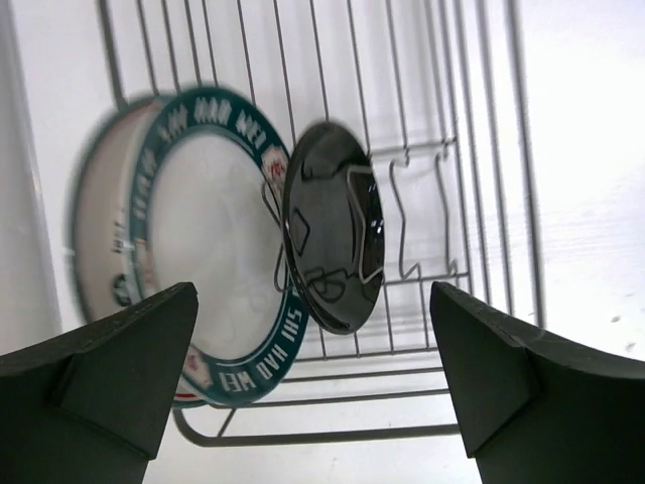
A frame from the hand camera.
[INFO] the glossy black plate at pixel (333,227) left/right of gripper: right
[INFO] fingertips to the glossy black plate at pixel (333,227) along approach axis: 10 cm
